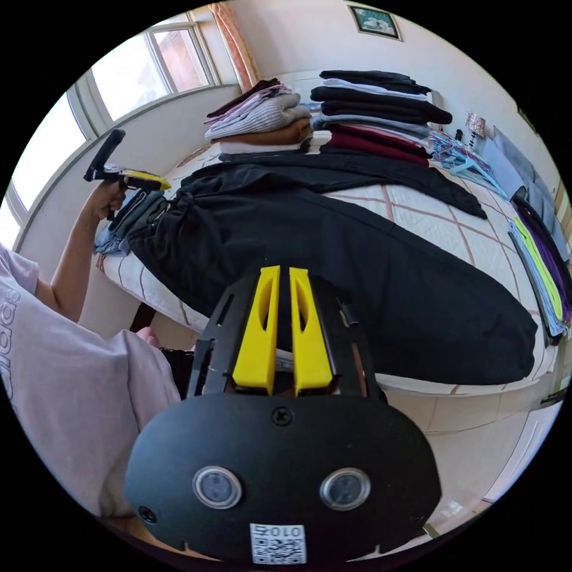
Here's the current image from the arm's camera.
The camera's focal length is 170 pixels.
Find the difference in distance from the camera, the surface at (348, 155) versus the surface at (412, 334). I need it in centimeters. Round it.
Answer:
20 centimetres
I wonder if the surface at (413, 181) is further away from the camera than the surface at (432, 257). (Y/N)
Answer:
Y
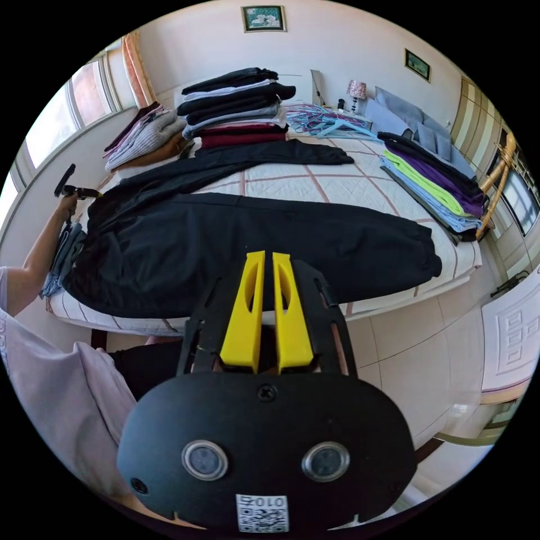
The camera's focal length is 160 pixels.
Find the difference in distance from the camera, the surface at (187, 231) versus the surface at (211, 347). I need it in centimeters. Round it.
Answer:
23 centimetres
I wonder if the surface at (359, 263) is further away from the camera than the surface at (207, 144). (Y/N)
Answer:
N
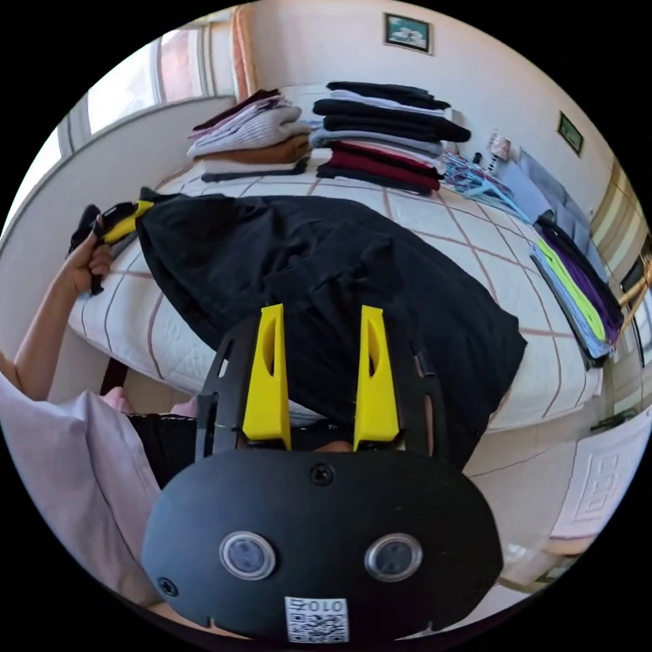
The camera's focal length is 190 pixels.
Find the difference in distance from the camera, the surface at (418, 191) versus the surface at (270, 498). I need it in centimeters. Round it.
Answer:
37 centimetres
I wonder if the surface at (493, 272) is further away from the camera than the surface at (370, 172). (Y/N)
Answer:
N
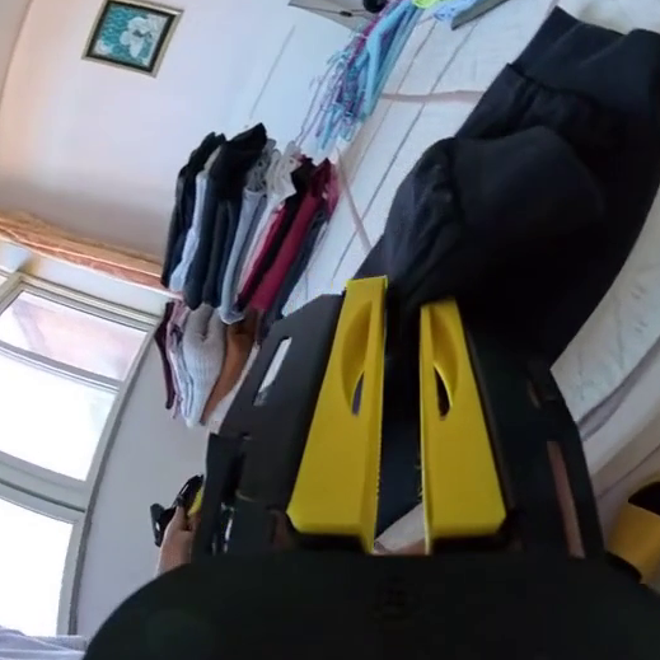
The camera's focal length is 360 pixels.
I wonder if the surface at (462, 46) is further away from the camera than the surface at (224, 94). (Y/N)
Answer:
N
